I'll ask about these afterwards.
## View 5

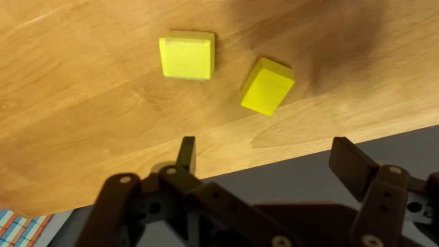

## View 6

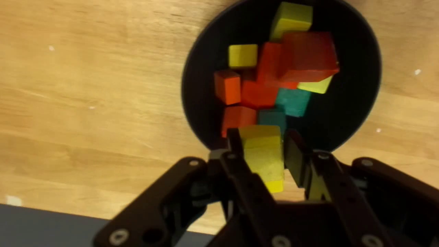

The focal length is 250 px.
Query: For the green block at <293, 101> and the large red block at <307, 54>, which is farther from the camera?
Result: That would be the green block.
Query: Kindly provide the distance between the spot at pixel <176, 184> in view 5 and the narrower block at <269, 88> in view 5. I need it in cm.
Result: 11.2cm or so.
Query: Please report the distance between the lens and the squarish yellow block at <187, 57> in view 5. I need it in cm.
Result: Somewhere near 16.6cm.
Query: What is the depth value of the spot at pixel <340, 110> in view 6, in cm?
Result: Close to 24.9cm.
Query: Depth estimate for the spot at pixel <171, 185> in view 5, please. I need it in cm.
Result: That's 10.4cm.
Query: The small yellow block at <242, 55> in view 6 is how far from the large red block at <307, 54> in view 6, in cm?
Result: It's about 5.9cm.
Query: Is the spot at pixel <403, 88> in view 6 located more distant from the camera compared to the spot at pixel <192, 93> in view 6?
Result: yes
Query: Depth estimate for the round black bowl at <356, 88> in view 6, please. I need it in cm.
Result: I'd estimate 23.5cm.
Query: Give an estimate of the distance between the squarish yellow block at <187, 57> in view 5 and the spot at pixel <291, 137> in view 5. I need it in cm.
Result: ~13.3cm
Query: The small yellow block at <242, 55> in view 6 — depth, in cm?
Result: Roughly 23.6cm from the viewpoint.
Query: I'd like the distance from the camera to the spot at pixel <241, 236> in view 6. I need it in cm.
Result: 8.0cm or so.
